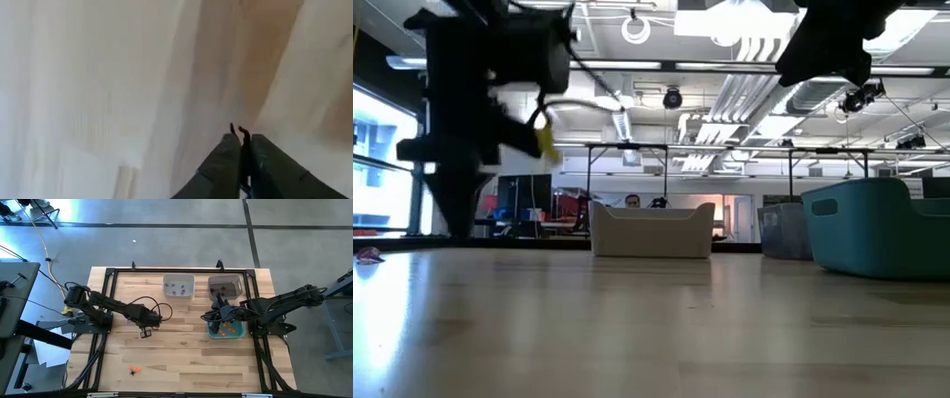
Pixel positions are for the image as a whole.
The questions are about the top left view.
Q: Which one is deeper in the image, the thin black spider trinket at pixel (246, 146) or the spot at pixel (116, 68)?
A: the spot at pixel (116, 68)
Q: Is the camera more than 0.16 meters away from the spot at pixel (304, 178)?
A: no
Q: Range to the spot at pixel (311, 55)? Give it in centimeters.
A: That's 10.4 centimeters.
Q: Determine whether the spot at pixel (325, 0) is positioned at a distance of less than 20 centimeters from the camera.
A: yes
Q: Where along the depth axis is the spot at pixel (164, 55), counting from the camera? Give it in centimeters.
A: Around 12.2 centimeters.
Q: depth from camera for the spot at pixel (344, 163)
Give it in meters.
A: 0.113 meters.
